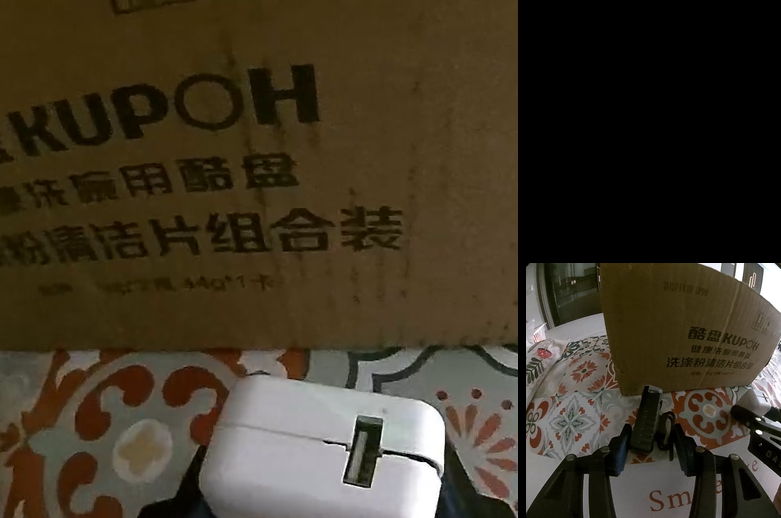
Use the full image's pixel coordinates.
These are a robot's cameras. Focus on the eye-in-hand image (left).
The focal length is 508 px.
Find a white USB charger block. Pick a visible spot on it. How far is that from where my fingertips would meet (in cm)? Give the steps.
Where the fingertips would meet: pixel (327, 466), depth ≈ 12.9 cm
White USB charger block: pixel (326, 474), depth ≈ 8.5 cm
Ahead = object depth - fingertip depth = 8.5 - 12.9 = -4.4 cm
Right of the fingertips ≈ -0.1 cm
Down from the fingertips ≈ -1.1 cm
Total distance = √(ahead² + right² + down²) = √((-4.4)² + (-0.1)² + (-1.1)²) = 4.5 cm
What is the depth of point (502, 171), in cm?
9.2
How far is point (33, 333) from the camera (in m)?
0.15
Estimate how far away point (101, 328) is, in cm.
14.6
